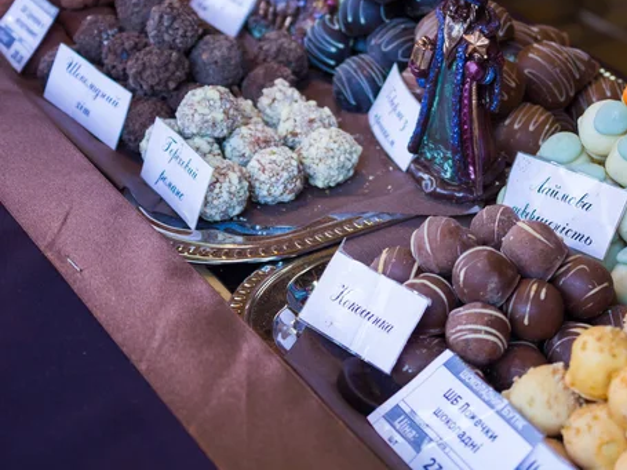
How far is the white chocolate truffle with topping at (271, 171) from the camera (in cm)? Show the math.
Edge pixels: (246, 172), (304, 172)
True size ~ 3.6 cm
Size in the image = 304 - 246 = 58 px
Focal length ~ 1170 px
Depth = focal length * true size / size in the image = 1170 * 3.6 / 58 = 72.6 cm
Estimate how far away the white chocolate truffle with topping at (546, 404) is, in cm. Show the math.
Edge pixels: (514, 379), (564, 426)
True size ~ 3.0 cm
Size in the image = sqrt((564 - 514)**2 + (426 - 379)**2) = 69 px
Depth = focal length * true size / size in the image = 1170 * 3.0 / 69 = 50.9 cm
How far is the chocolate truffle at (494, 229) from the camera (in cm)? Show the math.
Edge pixels: (506, 206), (480, 244)
True size ~ 2.5 cm
Size in the image = sqrt((506 - 480)**2 + (244 - 206)**2) = 46 px
Depth = focal length * true size / size in the image = 1170 * 2.5 / 46 = 63.6 cm
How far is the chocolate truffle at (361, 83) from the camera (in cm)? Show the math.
Edge pixels: (371, 55), (342, 109)
True size ~ 4.3 cm
Size in the image = sqrt((371 - 342)**2 + (109 - 55)**2) = 61 px
Depth = focal length * true size / size in the image = 1170 * 4.3 / 61 = 82.5 cm
